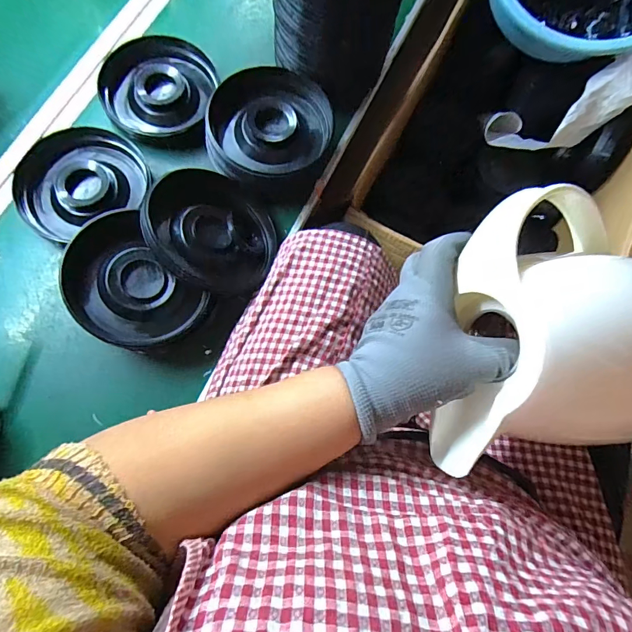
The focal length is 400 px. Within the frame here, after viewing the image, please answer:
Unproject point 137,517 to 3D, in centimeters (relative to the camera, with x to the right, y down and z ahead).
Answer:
(-9.2, 10.4, 20.6)

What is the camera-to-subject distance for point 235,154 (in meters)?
0.506

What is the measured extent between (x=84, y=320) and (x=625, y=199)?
2.788ft

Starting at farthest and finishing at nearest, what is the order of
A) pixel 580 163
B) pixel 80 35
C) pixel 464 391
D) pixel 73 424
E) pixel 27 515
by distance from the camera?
pixel 580 163, pixel 80 35, pixel 73 424, pixel 464 391, pixel 27 515

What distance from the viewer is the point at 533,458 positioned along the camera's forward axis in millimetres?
405

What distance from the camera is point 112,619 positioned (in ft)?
0.571

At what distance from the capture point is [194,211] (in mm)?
461

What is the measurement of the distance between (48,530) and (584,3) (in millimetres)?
1034

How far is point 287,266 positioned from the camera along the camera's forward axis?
44.2cm

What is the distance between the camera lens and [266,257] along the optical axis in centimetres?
49.9

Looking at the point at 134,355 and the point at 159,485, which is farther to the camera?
the point at 134,355

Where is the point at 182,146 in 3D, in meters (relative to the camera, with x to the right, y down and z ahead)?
(-0.185, -0.235, 0.548)

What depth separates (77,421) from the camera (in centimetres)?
44.5

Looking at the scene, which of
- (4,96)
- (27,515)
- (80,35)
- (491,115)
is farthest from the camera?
(491,115)

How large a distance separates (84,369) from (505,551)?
0.454 meters

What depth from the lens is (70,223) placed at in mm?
512

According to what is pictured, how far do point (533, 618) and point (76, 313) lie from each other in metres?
0.452

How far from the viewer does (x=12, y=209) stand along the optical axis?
48.5cm

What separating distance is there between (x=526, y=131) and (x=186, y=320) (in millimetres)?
844

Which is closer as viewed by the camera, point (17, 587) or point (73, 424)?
point (17, 587)

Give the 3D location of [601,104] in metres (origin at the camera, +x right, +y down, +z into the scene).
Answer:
(0.511, -0.379, 0.709)

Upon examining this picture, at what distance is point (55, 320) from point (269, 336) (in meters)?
0.272

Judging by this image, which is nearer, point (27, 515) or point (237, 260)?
point (27, 515)
